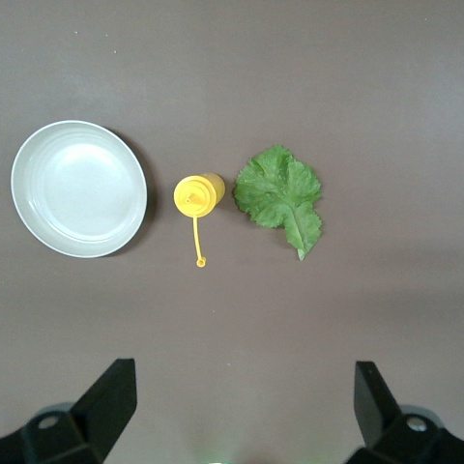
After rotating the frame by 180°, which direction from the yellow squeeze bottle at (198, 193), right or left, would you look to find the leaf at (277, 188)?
Left
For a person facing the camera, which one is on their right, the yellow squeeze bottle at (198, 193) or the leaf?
The yellow squeeze bottle
